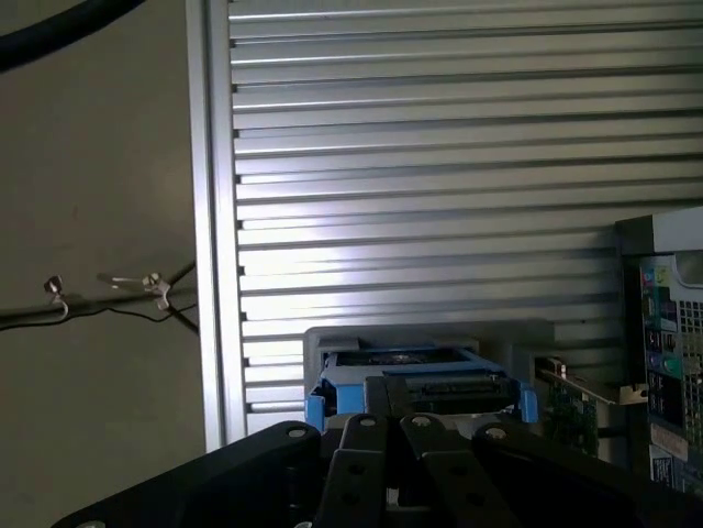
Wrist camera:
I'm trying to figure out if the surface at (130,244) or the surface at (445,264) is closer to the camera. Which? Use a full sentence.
Between the surface at (130,244) and the surface at (445,264), the one more in the foreground is the surface at (445,264).
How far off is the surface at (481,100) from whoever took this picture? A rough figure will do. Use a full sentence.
The photo places the surface at (481,100) at a depth of 383 mm.
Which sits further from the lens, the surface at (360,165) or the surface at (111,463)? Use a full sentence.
Of the two, the surface at (111,463) and the surface at (360,165), the farther is the surface at (111,463).
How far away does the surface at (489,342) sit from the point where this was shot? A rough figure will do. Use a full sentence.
From the look of it, the surface at (489,342) is 375 mm from the camera.
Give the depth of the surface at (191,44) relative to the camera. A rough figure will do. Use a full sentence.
The depth of the surface at (191,44) is 384 mm.
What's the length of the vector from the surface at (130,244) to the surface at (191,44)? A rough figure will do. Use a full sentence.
distance from the surface at (130,244) to the surface at (191,44) is roughly 1004 mm
